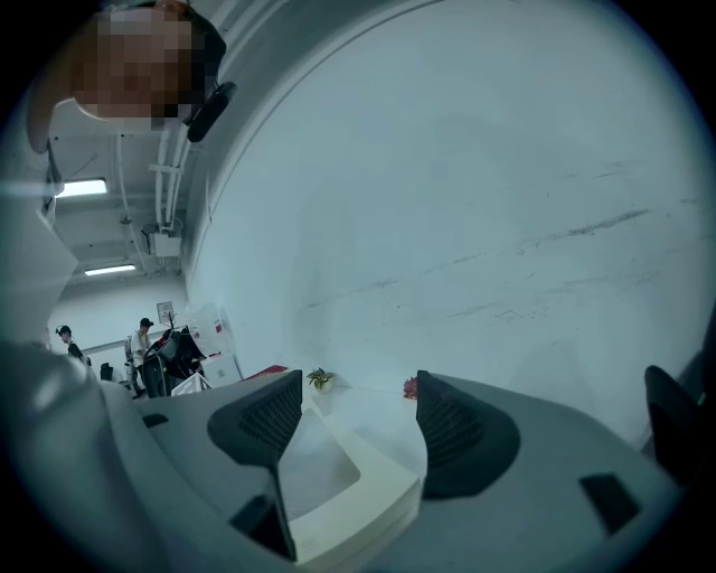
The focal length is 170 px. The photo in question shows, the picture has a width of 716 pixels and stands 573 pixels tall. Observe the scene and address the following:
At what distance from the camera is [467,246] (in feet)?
0.993

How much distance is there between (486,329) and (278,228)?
75.7 centimetres

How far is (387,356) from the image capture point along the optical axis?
0.432m

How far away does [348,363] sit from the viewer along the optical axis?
51.0 cm

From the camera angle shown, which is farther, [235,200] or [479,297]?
[235,200]

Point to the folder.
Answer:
[359,492]

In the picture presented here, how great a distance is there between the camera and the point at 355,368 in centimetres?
49.9

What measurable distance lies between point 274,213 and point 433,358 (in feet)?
2.526

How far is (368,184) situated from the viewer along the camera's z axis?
40.2 centimetres

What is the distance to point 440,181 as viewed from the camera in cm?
31.1

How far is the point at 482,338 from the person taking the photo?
0.301m

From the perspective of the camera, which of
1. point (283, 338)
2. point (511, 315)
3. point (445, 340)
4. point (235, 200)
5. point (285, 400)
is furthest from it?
point (235, 200)

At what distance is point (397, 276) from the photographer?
393 millimetres

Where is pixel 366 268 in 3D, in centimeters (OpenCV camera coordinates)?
(2.2, -5.1, 43.7)

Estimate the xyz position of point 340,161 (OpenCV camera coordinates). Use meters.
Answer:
(-0.052, -0.378, 0.438)

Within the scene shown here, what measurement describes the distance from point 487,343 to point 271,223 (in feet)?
2.757

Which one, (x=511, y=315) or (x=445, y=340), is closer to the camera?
(x=511, y=315)

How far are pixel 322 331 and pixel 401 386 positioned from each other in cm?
30.0
